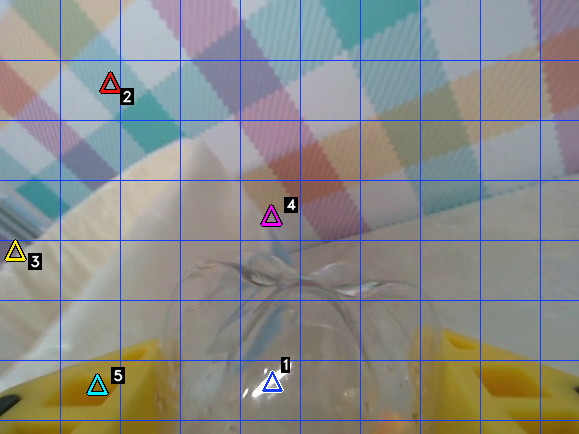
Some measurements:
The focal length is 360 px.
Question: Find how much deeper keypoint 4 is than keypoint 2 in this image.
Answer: About 10.1 cm.

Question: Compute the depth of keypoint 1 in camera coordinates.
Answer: About 6.4 cm.

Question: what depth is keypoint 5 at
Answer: About 6.6 cm.

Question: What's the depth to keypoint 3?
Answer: About 76.9 cm.

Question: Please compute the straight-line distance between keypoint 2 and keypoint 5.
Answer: About 53.6 cm.

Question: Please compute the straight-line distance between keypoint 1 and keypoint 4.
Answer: About 54.1 cm.

